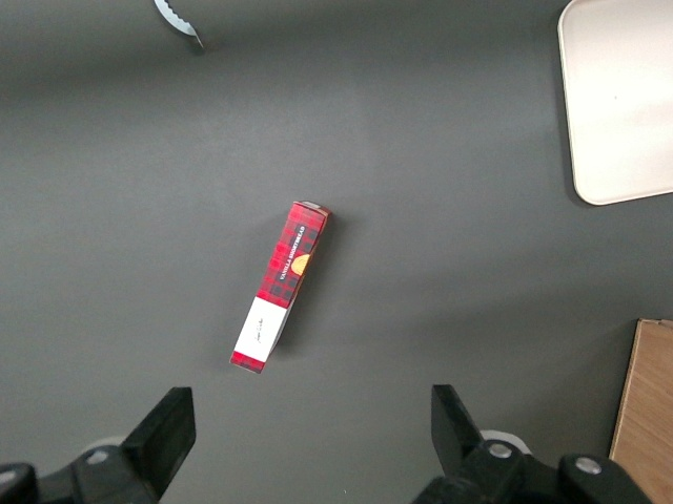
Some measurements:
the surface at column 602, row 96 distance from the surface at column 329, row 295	44 cm
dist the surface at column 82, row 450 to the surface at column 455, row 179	72 cm
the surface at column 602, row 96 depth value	52 cm
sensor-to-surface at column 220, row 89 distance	52 cm
